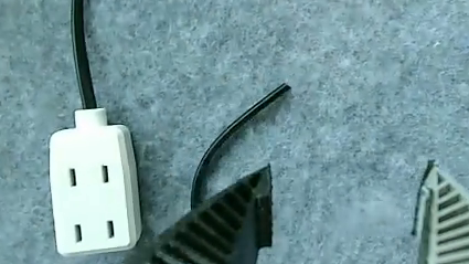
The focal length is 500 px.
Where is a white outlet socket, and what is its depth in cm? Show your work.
Pixel: (95, 191)
Endpoints: (86, 109), (100, 252)
Apparent size = sqrt((100 - 86)**2 + (252 - 109)**2) = 144 px
True size ~ 5.6 cm
Depth = focal length * true size / apparent size = 500 * 5.6 / 144 = 19.4 cm
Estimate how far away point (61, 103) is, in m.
0.211
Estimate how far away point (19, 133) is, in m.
0.214
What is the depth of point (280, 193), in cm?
21.0
